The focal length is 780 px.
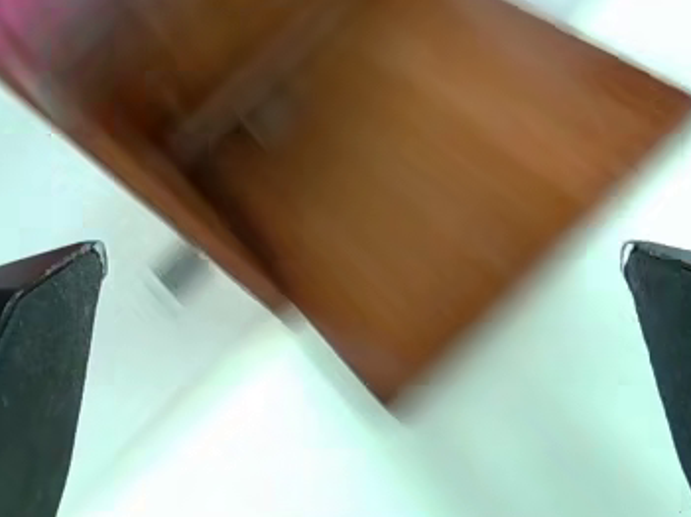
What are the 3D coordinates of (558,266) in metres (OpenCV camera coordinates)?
(0.080, 0.003, 0.297)

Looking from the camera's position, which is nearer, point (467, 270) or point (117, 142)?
point (117, 142)

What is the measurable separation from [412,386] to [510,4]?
0.182 m

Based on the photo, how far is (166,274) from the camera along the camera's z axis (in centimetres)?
38.2

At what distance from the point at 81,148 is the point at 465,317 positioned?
15.6 centimetres

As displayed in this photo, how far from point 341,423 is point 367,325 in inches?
1.58

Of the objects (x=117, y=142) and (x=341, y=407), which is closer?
(x=117, y=142)

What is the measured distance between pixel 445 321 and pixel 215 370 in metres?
0.111

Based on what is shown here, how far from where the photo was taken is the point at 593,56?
1.067 ft

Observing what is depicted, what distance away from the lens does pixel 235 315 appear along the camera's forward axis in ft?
1.165

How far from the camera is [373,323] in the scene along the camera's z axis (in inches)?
12.30

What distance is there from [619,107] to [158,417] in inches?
9.34

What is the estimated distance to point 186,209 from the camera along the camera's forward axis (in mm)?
276

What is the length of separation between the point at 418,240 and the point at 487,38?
0.344 feet

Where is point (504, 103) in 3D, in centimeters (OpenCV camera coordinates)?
(6.7, -6.6, 33.2)

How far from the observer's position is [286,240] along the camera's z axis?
349 mm

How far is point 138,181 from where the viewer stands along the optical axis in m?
0.244

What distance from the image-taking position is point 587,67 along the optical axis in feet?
1.062

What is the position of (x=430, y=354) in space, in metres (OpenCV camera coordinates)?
(0.031, 0.036, 0.297)

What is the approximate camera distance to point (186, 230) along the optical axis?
28.1cm
